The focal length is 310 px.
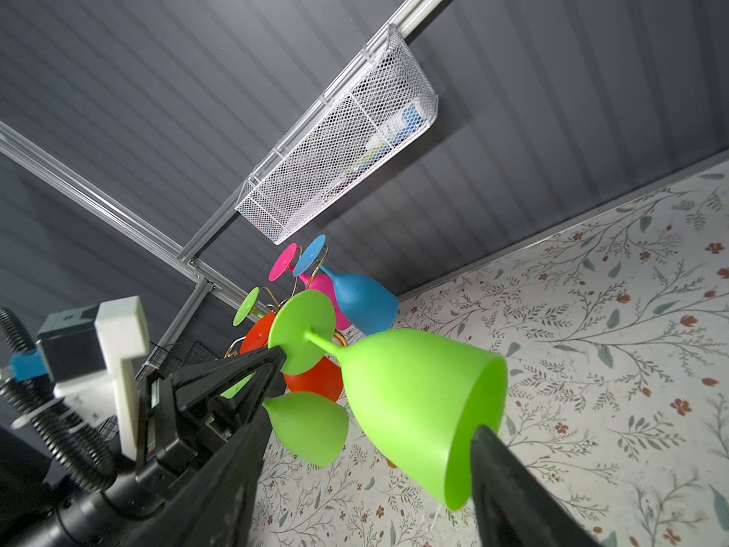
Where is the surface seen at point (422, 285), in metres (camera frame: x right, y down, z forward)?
(0.155, 0.028, 0.826)

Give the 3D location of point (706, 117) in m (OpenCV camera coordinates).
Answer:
(0.519, -0.220, 0.455)

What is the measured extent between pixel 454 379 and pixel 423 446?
3.3 centimetres

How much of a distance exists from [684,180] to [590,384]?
349 mm

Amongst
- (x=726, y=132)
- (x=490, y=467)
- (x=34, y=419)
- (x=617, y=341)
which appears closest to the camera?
(x=490, y=467)

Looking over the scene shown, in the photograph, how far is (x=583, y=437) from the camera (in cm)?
39.7

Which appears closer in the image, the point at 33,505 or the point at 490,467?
the point at 490,467

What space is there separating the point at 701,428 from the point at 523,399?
0.188 meters

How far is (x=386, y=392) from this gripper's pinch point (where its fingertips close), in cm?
7.5

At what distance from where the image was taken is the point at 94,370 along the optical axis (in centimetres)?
17.3

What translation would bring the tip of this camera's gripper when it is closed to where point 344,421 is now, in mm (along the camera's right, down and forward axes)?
(-30, 145, 338)

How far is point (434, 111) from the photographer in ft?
1.384

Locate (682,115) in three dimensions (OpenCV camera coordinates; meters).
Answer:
(0.486, -0.225, 0.459)

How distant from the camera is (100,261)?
2.565ft

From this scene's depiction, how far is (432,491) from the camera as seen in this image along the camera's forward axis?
0.497 feet

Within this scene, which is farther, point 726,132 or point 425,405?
point 726,132

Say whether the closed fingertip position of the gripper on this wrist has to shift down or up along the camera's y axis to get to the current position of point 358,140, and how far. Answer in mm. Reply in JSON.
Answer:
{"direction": "up", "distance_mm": 233}

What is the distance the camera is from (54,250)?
0.723 m

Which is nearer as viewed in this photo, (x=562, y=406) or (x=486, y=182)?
(x=562, y=406)

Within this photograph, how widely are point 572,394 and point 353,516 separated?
428 millimetres

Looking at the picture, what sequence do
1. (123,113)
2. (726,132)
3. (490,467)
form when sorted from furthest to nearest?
(123,113)
(726,132)
(490,467)

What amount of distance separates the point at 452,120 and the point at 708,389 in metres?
0.472

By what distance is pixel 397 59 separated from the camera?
1.236ft

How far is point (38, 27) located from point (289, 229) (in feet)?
1.779

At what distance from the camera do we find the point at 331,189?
52.1 centimetres

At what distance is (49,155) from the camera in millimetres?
744

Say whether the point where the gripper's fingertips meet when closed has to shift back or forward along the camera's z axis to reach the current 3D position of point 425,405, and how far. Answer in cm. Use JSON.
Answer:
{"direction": "forward", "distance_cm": 5.7}
